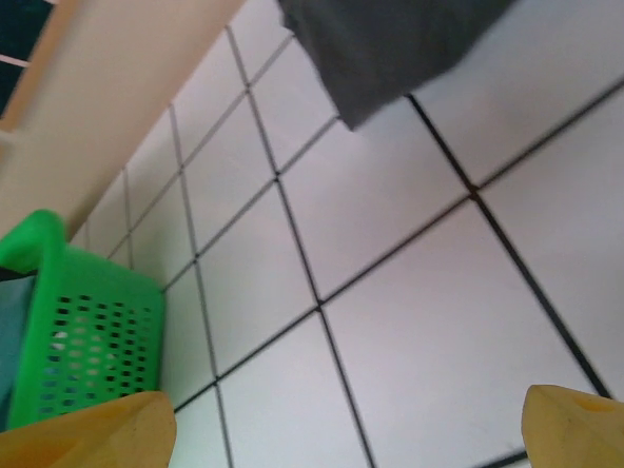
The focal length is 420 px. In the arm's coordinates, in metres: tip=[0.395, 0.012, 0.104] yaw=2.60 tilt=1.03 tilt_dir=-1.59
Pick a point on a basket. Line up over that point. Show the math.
Basket: pixel (92, 343)
Going straight down, the gripper lands at: (499, 411)
Gap right in the image ≈ -0.240 m
Gap up in the image ≈ 0.047 m
Image right, in the arm's axes = (cos(yaw), sin(yaw)) = (cos(2.60), sin(2.60)) = (-0.857, 0.516)
Image up, in the arm's axes = (-sin(yaw), cos(yaw)) = (-0.516, -0.857)
Move = gap right * image right + gap up * image up = -0.240 * (-0.857, 0.516) + 0.047 * (-0.516, -0.857) = (0.181, -0.164) m
Target = tip + move = (0.395, 0.012) + (0.181, -0.164) = (0.576, -0.152) m
Distance to move = sqrt(0.181^2 + (-0.164)^2) = 0.244 m
Lined up before the move (within 0.02 m)? 0.244 >= 0.02, so no
